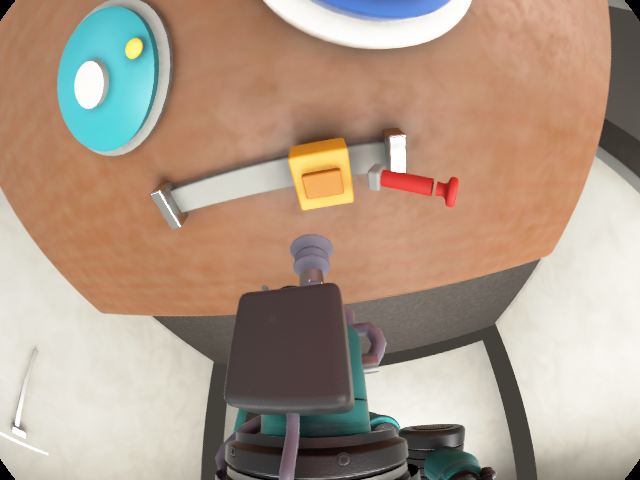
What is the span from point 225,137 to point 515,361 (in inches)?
165.67

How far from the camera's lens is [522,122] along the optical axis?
0.650 ft

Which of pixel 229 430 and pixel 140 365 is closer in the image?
pixel 140 365

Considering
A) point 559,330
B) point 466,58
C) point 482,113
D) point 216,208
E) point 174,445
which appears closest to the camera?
point 466,58

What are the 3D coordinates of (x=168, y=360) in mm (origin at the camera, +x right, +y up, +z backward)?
(-2089, -1662, -2450)

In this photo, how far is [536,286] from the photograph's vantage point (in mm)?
2018

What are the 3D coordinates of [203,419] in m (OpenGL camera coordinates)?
(-1.876, -2.890, -2.648)

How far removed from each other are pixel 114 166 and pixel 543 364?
152.56 inches

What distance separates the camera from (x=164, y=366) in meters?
2.335

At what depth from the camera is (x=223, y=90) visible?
0.187 meters

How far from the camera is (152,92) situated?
15.9cm

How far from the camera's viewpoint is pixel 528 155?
0.229m

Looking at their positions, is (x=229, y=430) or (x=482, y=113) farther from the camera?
(x=229, y=430)

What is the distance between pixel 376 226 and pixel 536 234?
14.73 inches

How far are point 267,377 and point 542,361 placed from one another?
3.672m

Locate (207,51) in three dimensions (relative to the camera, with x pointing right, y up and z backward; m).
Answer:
(-0.109, 0.183, -0.156)

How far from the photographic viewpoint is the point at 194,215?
0.949 feet

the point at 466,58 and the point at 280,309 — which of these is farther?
the point at 466,58

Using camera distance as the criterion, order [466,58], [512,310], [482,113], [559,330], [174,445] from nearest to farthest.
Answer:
[466,58]
[482,113]
[559,330]
[174,445]
[512,310]

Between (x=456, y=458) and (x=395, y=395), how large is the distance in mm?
4237

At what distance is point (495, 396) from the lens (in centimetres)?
269.5

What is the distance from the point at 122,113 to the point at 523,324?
3.945m

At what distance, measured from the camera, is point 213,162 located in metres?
0.240
